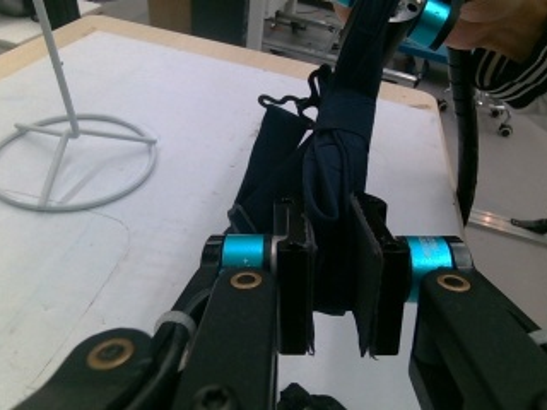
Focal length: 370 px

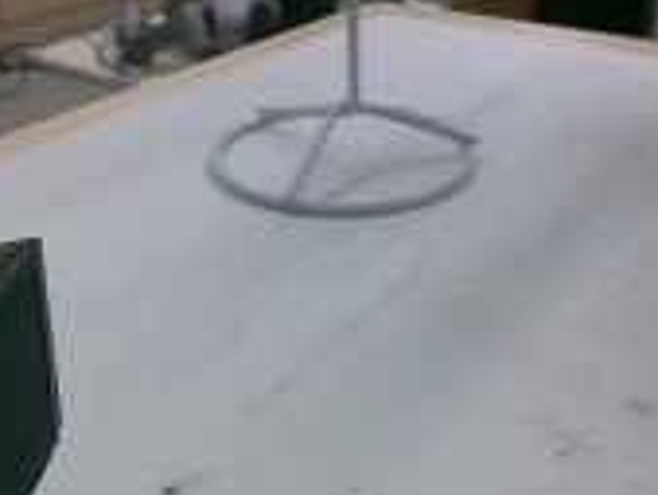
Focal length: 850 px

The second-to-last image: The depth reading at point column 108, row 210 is thirty centimetres.
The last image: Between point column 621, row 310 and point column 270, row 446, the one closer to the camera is point column 270, row 446.
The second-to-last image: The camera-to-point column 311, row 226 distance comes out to nine centimetres.
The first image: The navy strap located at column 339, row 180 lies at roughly ten centimetres from the camera.
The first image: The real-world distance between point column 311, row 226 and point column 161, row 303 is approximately nineteen centimetres.
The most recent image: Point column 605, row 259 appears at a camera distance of thirty-five centimetres.
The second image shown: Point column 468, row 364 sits twenty-nine centimetres from the camera.
